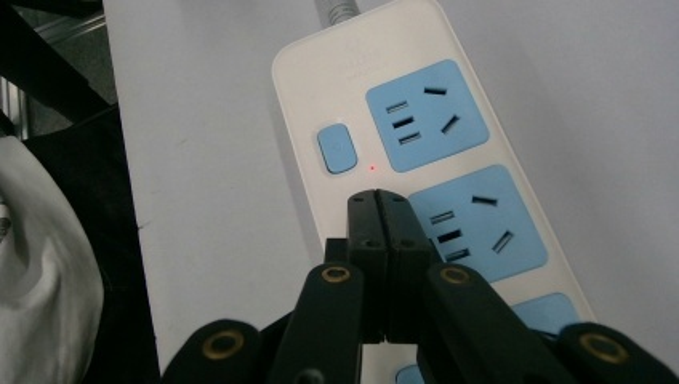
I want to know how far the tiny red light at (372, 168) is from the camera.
12.0 cm
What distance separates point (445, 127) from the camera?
11.8 cm
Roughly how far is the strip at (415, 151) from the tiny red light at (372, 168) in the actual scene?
1.6 cm
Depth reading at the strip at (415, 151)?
11.8 cm
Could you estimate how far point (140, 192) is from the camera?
17.1 cm
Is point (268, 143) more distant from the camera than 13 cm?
yes
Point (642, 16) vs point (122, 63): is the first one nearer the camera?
yes
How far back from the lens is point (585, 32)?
14.5 cm
